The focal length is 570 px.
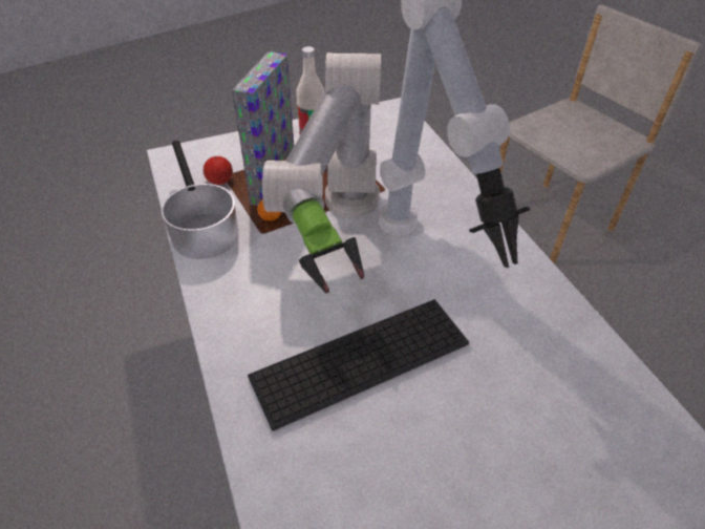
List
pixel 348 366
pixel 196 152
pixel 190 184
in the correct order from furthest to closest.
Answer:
pixel 196 152, pixel 190 184, pixel 348 366

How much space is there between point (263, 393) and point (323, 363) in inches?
5.15

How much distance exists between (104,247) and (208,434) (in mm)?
1069

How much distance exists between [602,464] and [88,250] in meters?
2.182

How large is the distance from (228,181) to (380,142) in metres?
0.470

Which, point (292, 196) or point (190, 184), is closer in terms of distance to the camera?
point (292, 196)

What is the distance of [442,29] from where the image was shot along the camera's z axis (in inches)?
38.67

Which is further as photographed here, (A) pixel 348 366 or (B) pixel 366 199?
(B) pixel 366 199

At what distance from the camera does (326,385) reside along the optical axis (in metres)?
1.082

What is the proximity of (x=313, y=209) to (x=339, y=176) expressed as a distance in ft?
0.823

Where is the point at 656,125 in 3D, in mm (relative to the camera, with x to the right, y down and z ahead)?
(1147, -526, 2168)

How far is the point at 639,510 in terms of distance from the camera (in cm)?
94.2

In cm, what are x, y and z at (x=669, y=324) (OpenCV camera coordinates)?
(120.5, 23.0, 218.1)

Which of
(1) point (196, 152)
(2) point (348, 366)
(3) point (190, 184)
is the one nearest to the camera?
(2) point (348, 366)

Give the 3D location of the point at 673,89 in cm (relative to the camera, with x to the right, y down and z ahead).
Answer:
(115.0, -62.8, 206.1)

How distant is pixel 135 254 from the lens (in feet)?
7.953

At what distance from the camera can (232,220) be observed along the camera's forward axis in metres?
1.332

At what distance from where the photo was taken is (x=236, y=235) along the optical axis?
1.380 metres

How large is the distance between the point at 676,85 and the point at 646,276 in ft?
2.484

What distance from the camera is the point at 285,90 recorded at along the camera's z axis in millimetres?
1412

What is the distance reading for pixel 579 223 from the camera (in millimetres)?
2586

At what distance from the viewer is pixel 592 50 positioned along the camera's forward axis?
89.68 inches

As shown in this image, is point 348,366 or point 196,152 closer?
point 348,366
